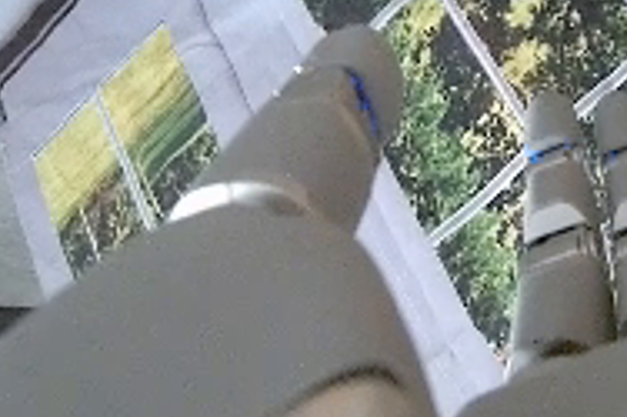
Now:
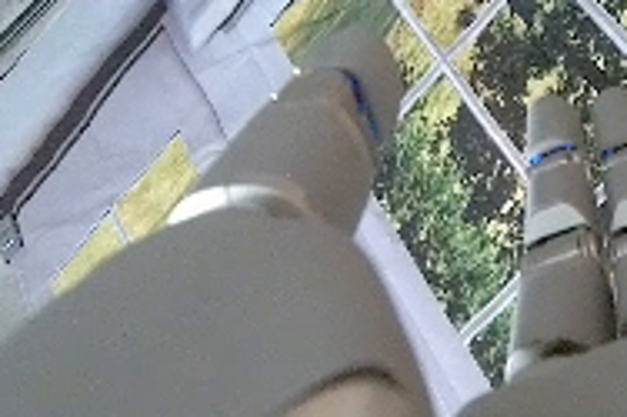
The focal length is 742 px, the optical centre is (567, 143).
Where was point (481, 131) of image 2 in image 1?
[463, 44]
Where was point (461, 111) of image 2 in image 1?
[445, 23]
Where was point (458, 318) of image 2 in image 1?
[429, 223]
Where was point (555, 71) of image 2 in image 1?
out of view
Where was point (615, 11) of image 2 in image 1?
out of view
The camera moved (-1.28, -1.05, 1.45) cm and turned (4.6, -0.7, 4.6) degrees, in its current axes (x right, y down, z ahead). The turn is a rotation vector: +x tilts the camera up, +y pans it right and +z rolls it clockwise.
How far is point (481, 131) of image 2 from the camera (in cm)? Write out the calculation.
In image 1: (463, 44)
Lens distortion: small, but non-square pixels can throw off triangulation
Estimated depth: about 64.8 cm
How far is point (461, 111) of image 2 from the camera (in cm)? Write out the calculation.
In image 1: (445, 23)
Lens distortion: small, but non-square pixels can throw off triangulation
Estimated depth: about 66.1 cm
